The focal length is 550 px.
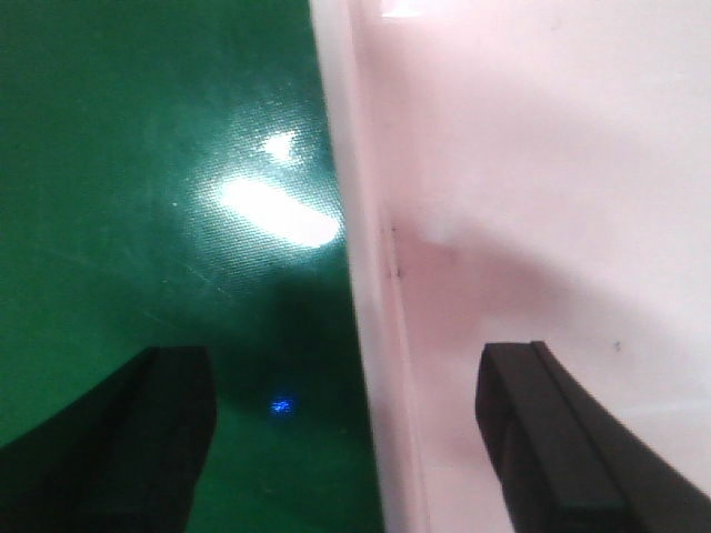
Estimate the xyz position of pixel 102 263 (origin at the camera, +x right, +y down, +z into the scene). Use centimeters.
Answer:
(-8.4, 0.7, 19.3)

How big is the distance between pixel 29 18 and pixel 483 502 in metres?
0.23

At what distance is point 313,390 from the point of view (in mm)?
194

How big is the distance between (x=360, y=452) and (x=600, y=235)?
0.11m

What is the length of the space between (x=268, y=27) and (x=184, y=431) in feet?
0.44

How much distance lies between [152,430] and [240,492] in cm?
12.7

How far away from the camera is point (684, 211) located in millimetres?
177

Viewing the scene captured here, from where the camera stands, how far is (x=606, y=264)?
0.590 feet

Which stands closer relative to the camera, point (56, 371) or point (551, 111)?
point (551, 111)

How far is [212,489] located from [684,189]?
0.19m

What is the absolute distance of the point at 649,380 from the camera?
183mm

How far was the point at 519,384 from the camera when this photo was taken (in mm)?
97

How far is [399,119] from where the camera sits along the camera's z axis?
0.582 ft

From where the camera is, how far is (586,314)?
0.18 metres

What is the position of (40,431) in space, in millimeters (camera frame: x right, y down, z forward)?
(-45, 28, 83)

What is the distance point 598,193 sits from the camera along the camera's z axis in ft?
0.58

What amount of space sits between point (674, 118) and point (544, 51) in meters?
0.05

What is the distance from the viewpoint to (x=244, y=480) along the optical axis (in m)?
0.20

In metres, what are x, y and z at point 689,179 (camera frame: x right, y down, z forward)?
(0.111, -0.020, 0.176)
